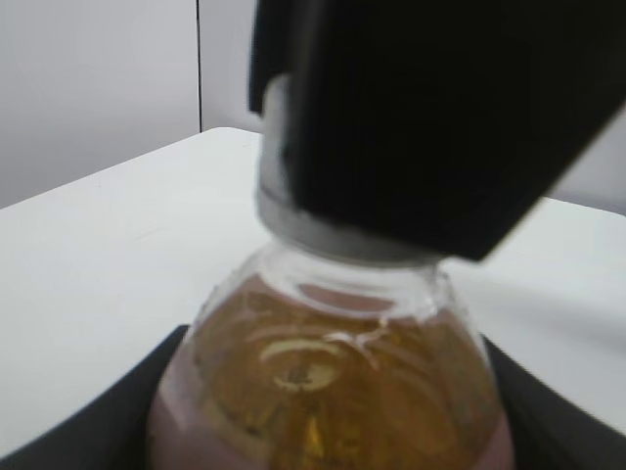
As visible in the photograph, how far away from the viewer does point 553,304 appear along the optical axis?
33.6cm

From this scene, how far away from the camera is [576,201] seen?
52.0 centimetres

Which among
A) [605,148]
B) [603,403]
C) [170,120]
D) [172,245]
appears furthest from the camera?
[170,120]

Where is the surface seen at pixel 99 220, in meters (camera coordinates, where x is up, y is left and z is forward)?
(-0.001, 0.168, 0.382)

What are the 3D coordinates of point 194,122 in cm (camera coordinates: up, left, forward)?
(13.2, 16.3, 66.3)

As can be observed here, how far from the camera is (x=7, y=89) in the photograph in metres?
0.454

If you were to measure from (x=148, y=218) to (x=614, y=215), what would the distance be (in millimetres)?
440

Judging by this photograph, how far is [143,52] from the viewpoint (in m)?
0.562

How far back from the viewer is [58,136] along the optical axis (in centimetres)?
50.9

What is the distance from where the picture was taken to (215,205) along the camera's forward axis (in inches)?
16.69

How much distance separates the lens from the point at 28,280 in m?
0.307

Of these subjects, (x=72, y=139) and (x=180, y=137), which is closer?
(x=72, y=139)

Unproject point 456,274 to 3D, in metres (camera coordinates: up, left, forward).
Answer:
(-0.041, -0.106, 0.358)

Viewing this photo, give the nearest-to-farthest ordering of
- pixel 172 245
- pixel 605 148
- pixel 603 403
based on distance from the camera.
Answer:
pixel 603 403 < pixel 172 245 < pixel 605 148

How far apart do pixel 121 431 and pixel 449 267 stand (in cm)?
32.6

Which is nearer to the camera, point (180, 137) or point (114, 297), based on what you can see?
point (114, 297)

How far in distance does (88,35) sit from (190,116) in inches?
6.82

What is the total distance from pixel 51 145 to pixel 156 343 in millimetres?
336

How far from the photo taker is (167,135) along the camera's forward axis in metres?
0.634

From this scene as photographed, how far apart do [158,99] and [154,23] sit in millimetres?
87

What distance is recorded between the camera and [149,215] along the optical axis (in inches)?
15.57

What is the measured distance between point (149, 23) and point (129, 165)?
0.188m

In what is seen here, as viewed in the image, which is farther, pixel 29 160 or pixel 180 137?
pixel 180 137
